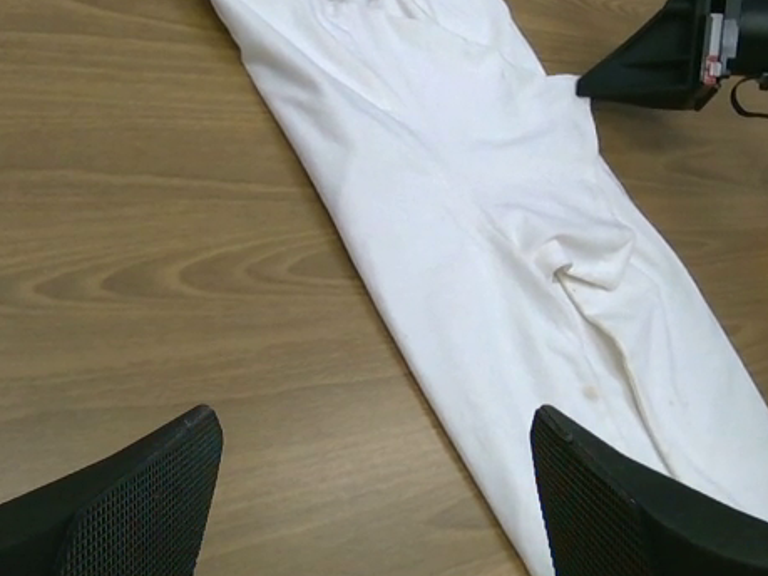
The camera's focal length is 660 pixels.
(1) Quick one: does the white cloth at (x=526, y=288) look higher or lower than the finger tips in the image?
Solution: higher
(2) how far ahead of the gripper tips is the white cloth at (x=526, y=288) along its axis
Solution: around 20.1cm
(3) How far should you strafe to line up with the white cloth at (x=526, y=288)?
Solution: right by 8.5cm
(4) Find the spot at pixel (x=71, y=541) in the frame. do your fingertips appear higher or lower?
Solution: higher
